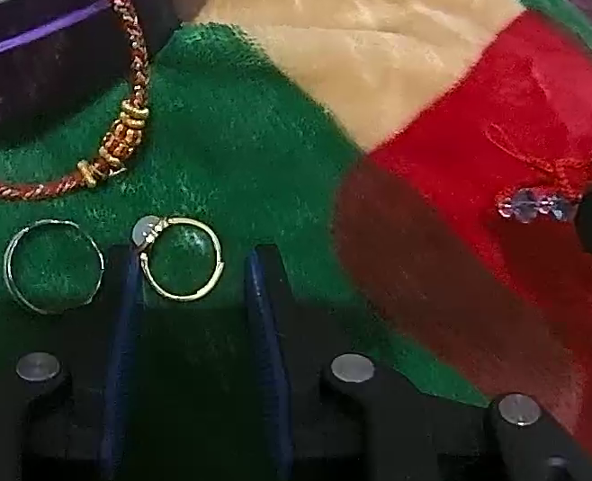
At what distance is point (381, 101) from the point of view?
142mm

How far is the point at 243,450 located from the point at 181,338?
0.03m

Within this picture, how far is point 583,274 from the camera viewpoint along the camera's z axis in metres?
0.15

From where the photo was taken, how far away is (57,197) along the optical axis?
11.2 cm

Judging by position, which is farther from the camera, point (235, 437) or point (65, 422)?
point (235, 437)

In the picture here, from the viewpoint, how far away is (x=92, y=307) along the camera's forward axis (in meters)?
0.09

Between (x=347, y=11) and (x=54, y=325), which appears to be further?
(x=347, y=11)

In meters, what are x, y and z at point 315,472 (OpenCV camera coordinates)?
(0.004, 0.033, 0.075)

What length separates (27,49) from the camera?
93 millimetres

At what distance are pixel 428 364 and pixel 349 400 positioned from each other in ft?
0.16

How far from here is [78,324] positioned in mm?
90

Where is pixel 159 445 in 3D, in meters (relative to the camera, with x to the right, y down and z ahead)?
(-0.025, 0.041, 0.101)

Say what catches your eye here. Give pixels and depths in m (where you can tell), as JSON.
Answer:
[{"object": "purple heart-shaped tin", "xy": [49, 22], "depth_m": 0.093}, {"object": "gold ring", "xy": [184, 258]}, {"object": "red knotted charm", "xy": [549, 180]}, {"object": "braided bracelet", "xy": [13, 58]}]

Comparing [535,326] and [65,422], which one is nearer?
[65,422]

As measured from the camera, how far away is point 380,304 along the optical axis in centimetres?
12.6

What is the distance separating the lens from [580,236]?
4.28 inches

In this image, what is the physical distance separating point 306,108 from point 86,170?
56 millimetres

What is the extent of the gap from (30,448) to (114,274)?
4.3 centimetres
